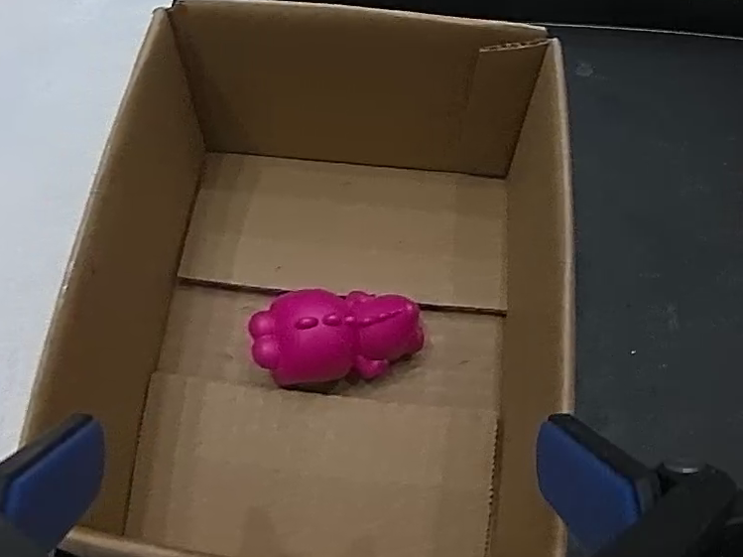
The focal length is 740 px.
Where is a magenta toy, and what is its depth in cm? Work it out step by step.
Position in the image: (310, 337)
Edge pixels: (252, 344), (421, 325)
Size in the image = sqrt((421 - 252)**2 + (344 - 325)**2) = 170 px
Actual size ~ 6.5 cm
Distance from the camera = focal length * actual size / size in the image = 740 * 6.5 / 170 = 28.3 cm
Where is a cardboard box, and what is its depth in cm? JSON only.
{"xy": [283, 143], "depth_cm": 33.6}
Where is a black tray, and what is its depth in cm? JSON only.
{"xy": [702, 354], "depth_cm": 29.4}
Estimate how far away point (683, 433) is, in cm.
28.0
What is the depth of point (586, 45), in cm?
37.6
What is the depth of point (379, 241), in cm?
32.1
